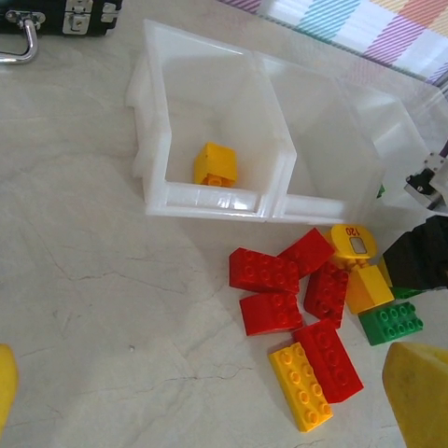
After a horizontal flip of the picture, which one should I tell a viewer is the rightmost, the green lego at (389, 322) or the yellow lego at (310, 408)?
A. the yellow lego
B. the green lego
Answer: A
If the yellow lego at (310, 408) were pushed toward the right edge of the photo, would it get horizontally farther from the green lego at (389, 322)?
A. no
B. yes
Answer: A
